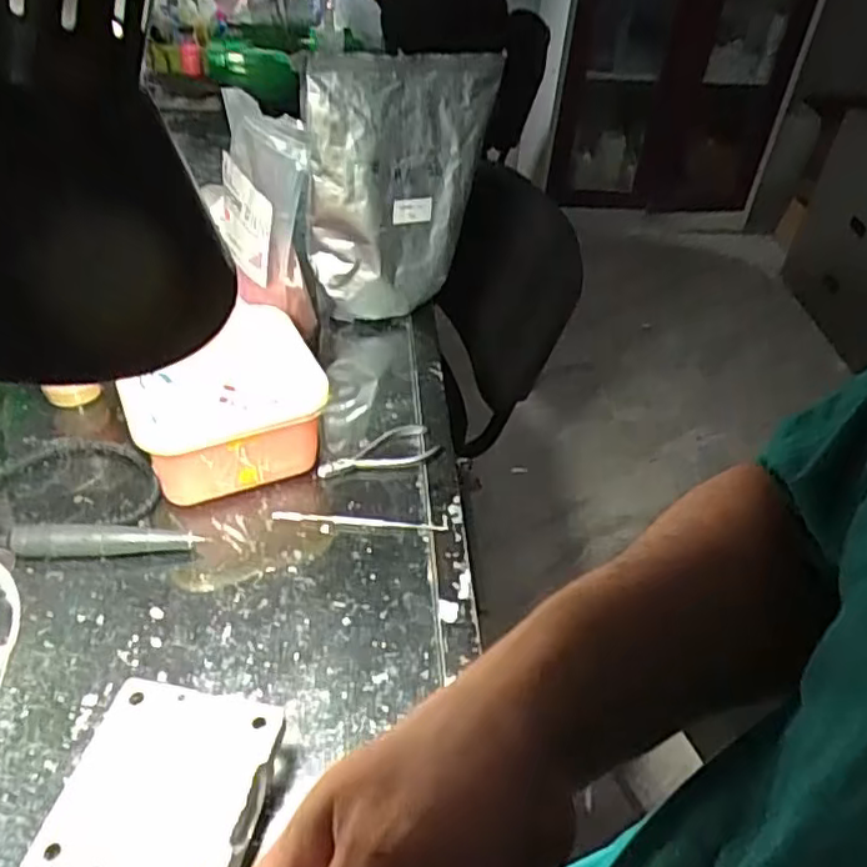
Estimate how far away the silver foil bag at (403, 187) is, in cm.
87.2
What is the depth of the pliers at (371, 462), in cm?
76.8
